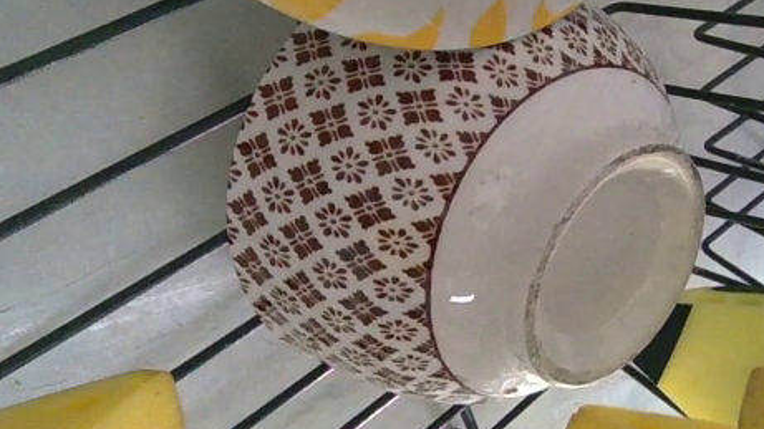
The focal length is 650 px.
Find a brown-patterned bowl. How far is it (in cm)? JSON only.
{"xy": [466, 226], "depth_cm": 10.8}
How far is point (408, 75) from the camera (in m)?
0.11
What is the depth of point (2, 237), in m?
0.14
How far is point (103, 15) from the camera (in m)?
0.14
